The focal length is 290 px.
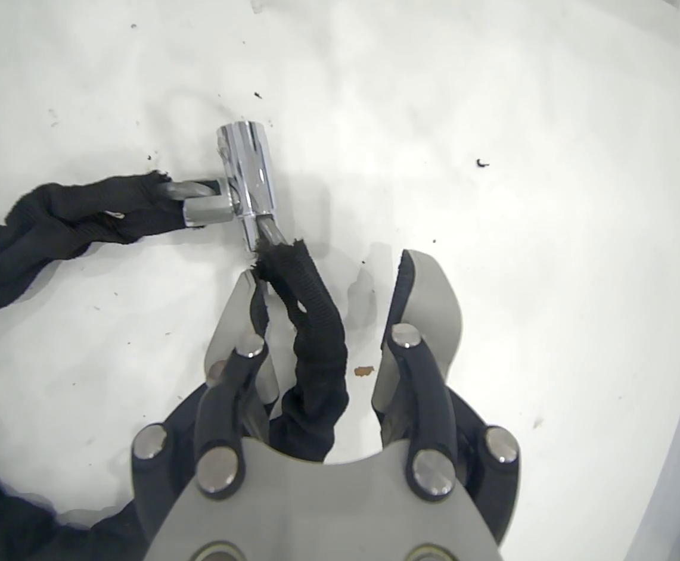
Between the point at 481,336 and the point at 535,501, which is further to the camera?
the point at 535,501

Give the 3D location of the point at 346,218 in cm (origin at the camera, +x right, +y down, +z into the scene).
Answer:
(0.2, -2.9, 13.4)

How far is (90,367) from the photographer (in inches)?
4.82

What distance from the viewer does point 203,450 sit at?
0.197ft

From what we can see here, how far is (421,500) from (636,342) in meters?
0.247

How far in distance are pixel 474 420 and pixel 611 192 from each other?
0.183m

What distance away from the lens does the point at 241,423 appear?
0.217 feet

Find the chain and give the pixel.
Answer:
(316, 340)

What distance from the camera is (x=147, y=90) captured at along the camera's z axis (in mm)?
107

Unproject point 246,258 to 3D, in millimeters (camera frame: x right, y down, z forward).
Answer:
(-43, -9, 128)

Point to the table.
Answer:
[502,120]

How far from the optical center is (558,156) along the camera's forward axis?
15.2cm

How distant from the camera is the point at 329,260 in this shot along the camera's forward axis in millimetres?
136

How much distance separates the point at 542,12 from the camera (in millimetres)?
133

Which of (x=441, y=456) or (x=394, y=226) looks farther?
(x=394, y=226)

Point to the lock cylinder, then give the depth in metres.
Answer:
(247, 174), 0.106 metres

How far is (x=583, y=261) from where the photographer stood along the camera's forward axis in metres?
0.170

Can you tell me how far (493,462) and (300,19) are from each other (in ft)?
0.552

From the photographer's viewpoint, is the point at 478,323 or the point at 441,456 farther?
the point at 478,323

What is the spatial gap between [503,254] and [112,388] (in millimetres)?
208
